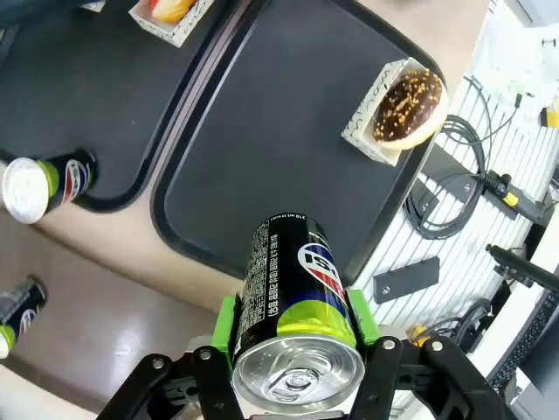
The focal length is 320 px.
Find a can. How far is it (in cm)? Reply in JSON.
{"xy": [298, 363], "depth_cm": 10.1}
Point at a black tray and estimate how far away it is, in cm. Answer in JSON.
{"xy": [260, 152], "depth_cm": 33.4}
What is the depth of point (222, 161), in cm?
33.0
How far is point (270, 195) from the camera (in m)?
0.349
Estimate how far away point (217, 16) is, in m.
0.284
